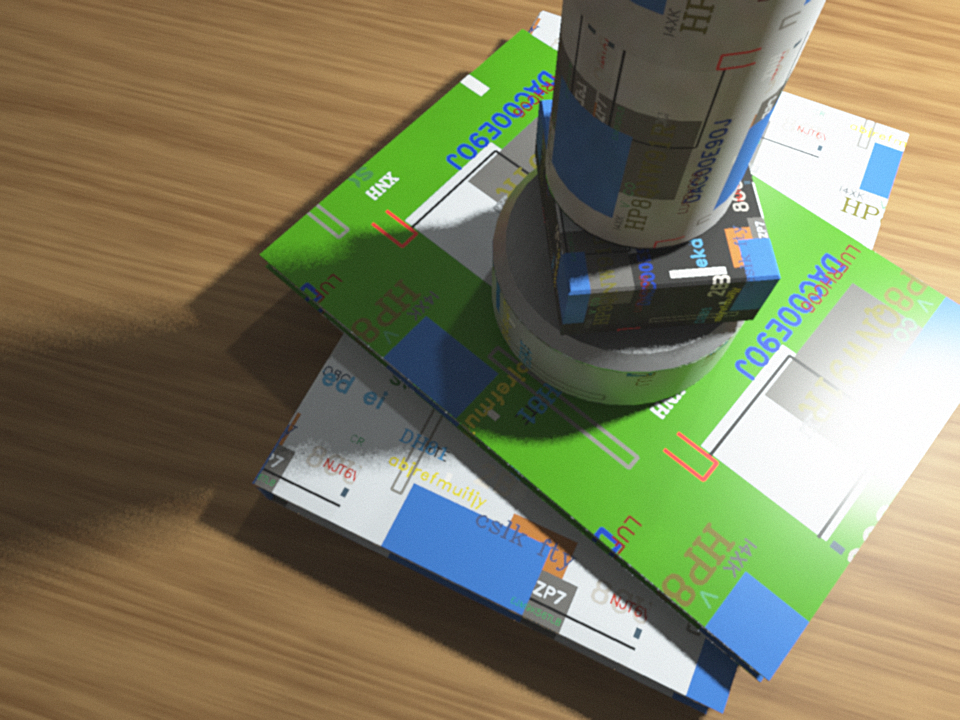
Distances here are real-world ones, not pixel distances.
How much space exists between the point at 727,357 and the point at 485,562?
107mm

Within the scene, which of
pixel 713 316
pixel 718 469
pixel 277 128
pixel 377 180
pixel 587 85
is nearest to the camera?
pixel 587 85

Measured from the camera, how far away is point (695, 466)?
0.256 m

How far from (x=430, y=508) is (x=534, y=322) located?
0.070 metres

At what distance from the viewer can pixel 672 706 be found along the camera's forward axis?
0.833ft

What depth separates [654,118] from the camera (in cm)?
17.0

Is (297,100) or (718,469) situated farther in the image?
(297,100)

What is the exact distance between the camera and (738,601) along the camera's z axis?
0.783ft

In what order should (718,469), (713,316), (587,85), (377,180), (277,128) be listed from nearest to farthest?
(587,85), (713,316), (718,469), (377,180), (277,128)

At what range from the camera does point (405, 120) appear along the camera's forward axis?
1.160 feet

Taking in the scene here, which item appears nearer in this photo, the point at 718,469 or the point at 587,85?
the point at 587,85

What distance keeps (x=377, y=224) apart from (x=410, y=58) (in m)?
0.115

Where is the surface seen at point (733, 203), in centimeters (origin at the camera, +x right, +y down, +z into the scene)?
(7.1, -4.4, 22.5)

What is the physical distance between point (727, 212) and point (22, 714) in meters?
0.265

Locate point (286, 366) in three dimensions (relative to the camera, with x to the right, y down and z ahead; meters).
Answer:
(-0.073, 0.002, 0.304)

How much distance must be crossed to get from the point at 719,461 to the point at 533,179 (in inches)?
4.29

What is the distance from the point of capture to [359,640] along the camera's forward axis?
0.263 metres

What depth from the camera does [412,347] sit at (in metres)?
0.274

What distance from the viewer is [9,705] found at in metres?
0.255

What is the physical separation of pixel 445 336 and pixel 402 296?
0.022 metres

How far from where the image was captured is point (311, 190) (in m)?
0.338

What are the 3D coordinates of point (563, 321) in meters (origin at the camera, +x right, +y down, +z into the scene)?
(0.024, -0.011, 0.228)
